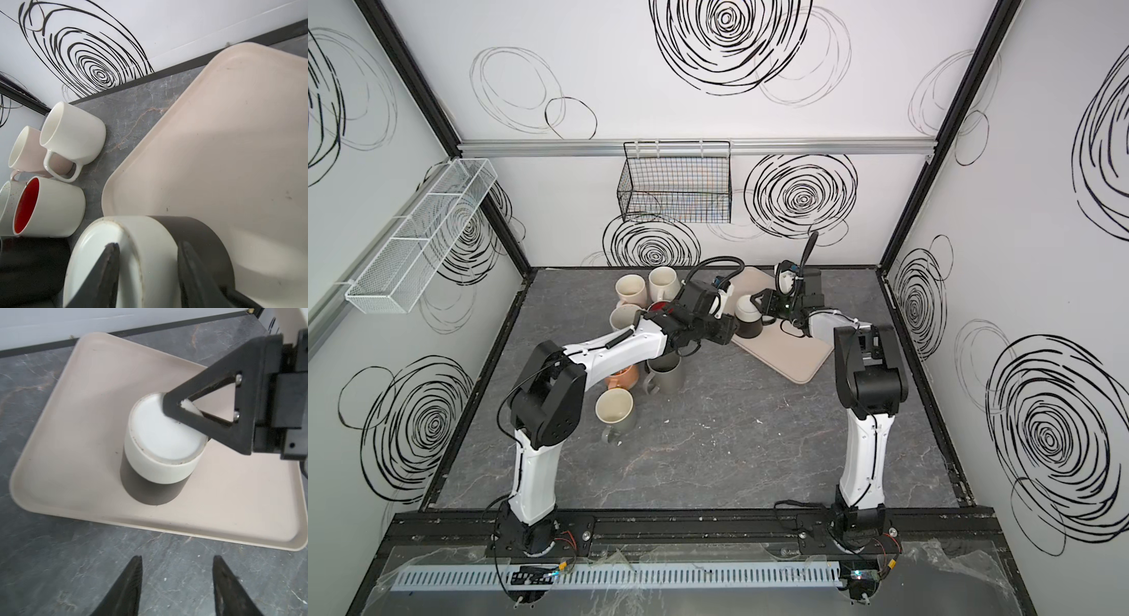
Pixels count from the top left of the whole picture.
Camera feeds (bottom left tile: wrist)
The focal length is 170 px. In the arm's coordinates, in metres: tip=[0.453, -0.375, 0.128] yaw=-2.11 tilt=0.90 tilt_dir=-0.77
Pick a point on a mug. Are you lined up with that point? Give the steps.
Mug: pixel (162, 447)
Going straight down, the gripper lands at: (148, 554)
Error right in the picture ≈ -0.006 m (as if seen from straight overhead; perspective puts the point's pixel right of the landing spot)
Error up in the picture ≈ 0.079 m
Picture right, in the arm's axes = (cos(yaw), sin(yaw)) = (cos(-2.11), sin(-2.11)) = (-0.513, -0.858)
Picture up, in the arm's axes = (-sin(yaw), cos(yaw)) = (0.858, -0.513)
Move = error right × picture right + error up × picture up = -0.006 × (-0.513, -0.858) + 0.079 × (0.858, -0.513) = (0.071, -0.035) m
Target = tip + move = (0.453, -0.375) + (0.071, -0.035) = (0.524, -0.410) m
Length of the move = √(0.071² + (-0.035)²) = 0.079 m
Lined up (within 0.02 m)? 0.079 ≥ 0.02, so no
